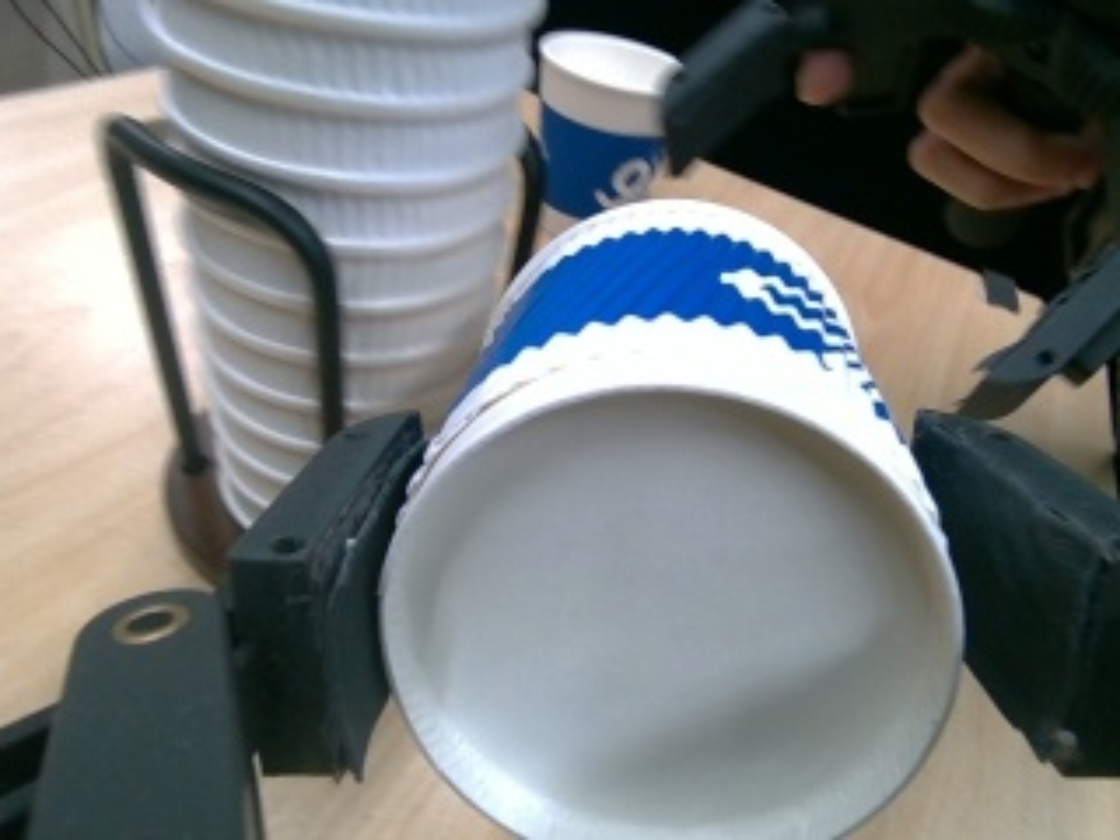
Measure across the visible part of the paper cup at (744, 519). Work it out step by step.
True size ≈ 4.8 cm
Edges: (400, 519), (936, 519)
Size in the image = 936 - 400 = 536 px
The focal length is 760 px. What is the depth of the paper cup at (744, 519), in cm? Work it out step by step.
Distance from the camera = focal length * true size / size in the image = 760 * 4.8 / 536 = 6.8 cm
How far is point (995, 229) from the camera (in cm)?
22.9
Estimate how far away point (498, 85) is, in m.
0.15
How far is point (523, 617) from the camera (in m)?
0.07
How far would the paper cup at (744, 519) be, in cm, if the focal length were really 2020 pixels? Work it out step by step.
Distance from the camera = focal length * true size / size in the image = 2020 * 4.8 / 536 = 18.1 cm
